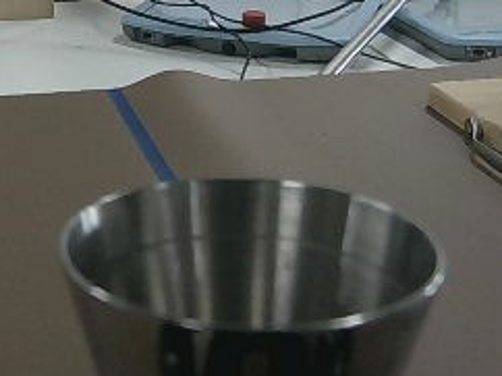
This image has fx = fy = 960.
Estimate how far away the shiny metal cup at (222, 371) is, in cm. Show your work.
Physical size ~ 6.0 cm
Edge pixels: (98, 371), (401, 371)
Apparent size = 401 - 98 = 303 px
Depth = focal length * physical size / apparent size = 960 * 6.0 / 303 = 19.0 cm
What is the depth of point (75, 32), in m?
1.231
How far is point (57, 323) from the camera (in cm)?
41.9
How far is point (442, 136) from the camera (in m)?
0.633
